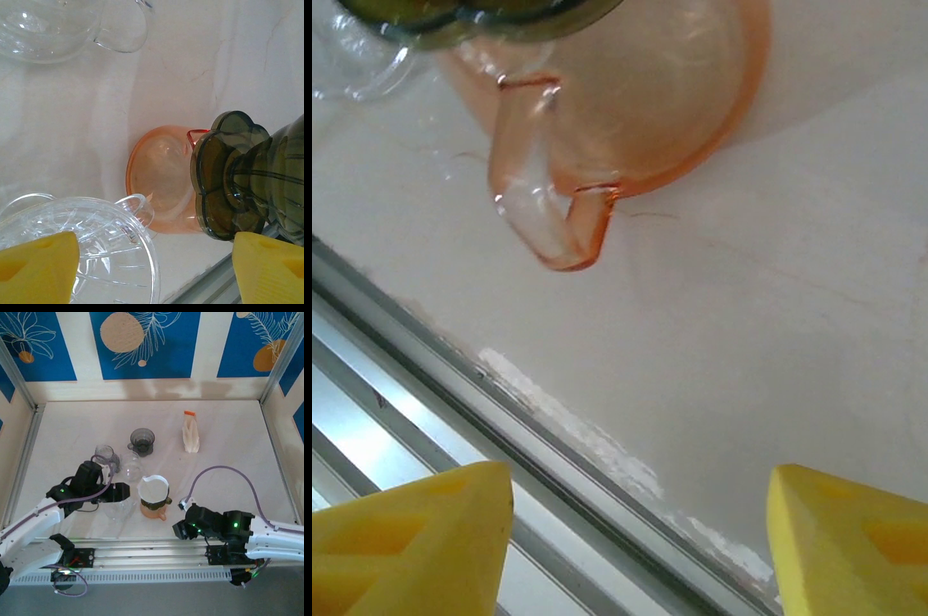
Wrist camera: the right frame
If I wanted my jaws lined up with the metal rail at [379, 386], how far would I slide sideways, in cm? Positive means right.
-10.4
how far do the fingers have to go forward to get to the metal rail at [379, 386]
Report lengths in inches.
3.8
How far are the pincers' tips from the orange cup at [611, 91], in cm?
14.0
